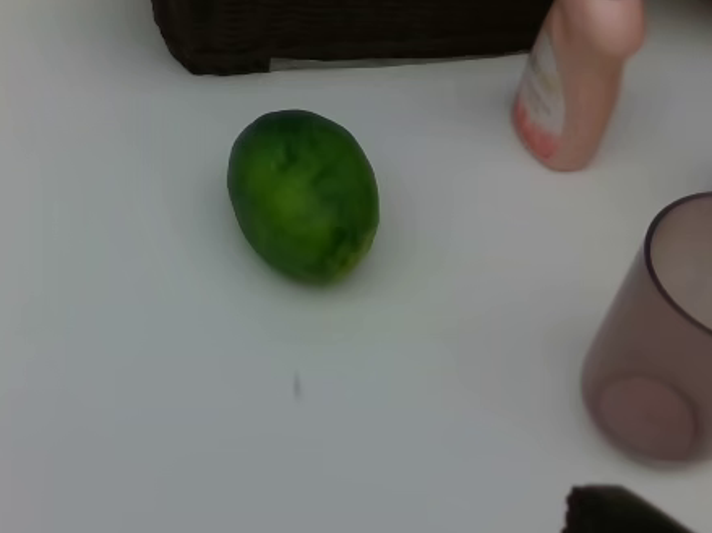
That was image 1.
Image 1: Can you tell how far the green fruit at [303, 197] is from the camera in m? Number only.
0.420
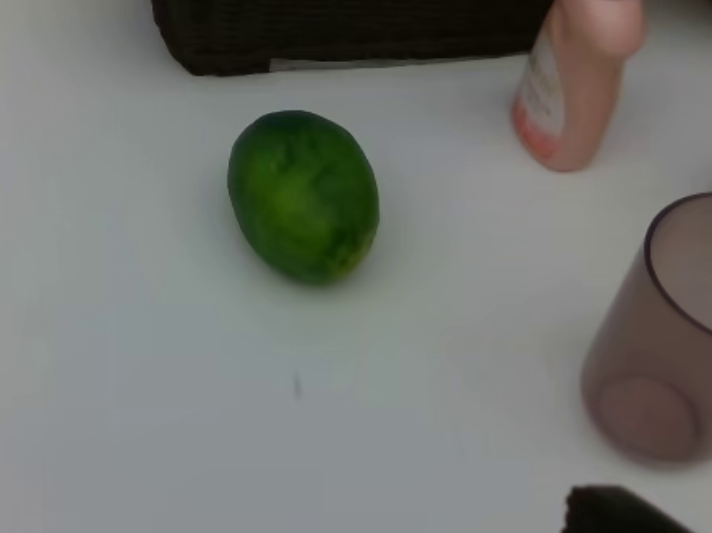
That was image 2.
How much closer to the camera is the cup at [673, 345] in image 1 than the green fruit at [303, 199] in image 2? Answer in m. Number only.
0.084
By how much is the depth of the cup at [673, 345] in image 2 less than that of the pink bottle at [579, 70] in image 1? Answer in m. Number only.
0.108
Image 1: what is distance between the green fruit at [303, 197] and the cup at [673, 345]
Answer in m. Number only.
0.156
